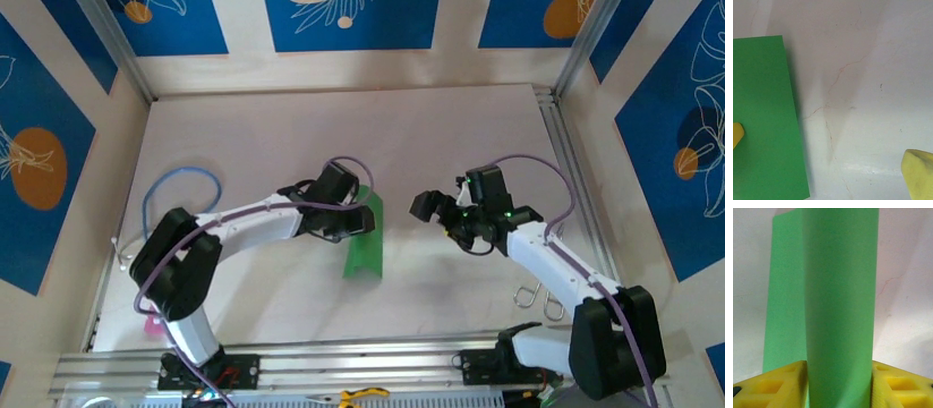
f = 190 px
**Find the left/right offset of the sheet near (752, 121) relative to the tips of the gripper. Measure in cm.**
left 6.2

